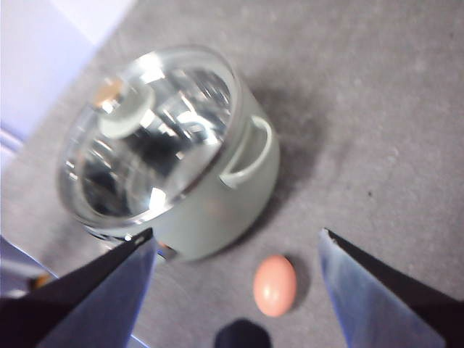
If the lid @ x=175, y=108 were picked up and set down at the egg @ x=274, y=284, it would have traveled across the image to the right.
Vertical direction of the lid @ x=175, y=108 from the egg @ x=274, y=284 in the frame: up
